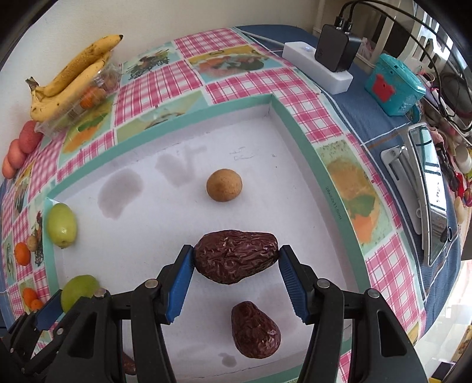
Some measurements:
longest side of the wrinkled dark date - 5 cm.
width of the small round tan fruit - 3 cm.
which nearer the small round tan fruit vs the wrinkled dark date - The wrinkled dark date.
